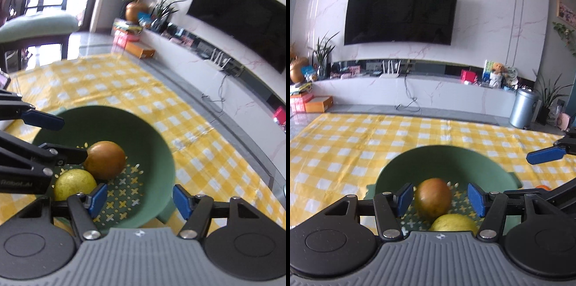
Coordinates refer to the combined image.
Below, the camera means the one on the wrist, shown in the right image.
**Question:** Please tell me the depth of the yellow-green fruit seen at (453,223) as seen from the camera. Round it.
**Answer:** around 18 cm

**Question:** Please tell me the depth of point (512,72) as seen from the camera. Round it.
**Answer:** around 168 cm

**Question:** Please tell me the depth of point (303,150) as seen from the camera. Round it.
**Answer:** around 35 cm

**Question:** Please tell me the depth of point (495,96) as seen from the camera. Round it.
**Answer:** around 166 cm

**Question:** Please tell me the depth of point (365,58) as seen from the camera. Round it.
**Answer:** around 165 cm

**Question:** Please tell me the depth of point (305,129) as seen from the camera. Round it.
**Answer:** around 44 cm

